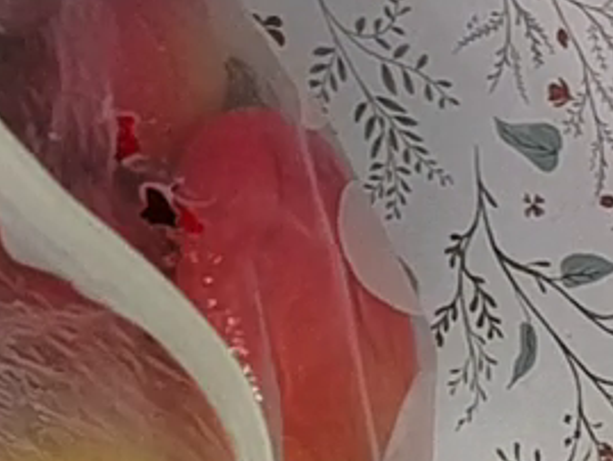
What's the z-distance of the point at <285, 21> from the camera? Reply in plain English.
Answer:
The camera is 29.3 cm from the point at <285, 21>.
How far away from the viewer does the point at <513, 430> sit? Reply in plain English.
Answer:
I'd say 31.9 cm.
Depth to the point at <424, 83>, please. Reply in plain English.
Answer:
That's 30.5 cm.
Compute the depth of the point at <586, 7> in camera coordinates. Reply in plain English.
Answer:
Estimated at 32.0 cm.
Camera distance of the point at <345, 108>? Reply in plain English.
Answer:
Approximately 29.9 cm.
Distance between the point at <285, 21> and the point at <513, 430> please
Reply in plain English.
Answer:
Best guess: 19.4 cm.
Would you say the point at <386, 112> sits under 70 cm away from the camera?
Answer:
yep
